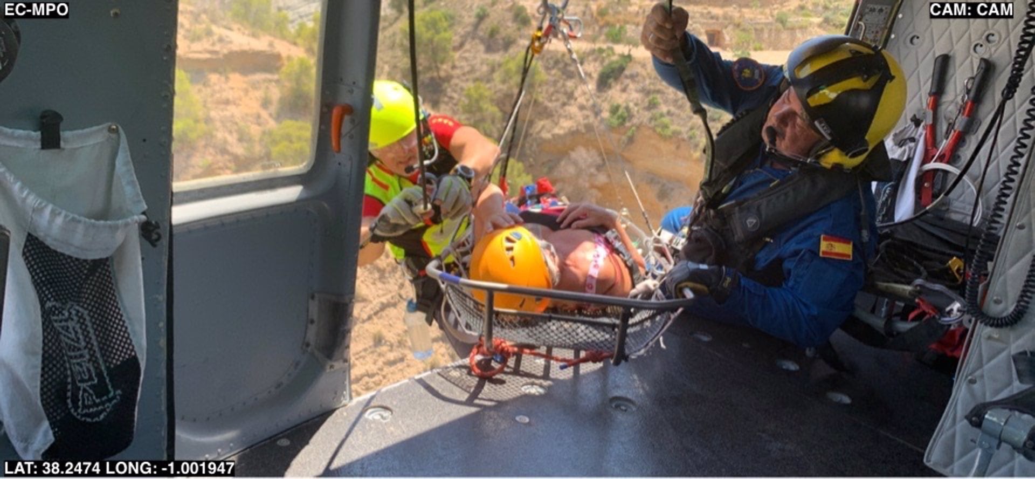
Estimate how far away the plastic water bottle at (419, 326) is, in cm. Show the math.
Edge pixels: (412, 299), (424, 360)
Real size ~ 36.6 cm
Size in pixels = sqrt((424 - 412)**2 + (360 - 299)**2) = 62 px
Focal length ~ 720 px
Distance = focal length * real size / size in pixels = 720 * 36.6 / 62 = 425.0 cm
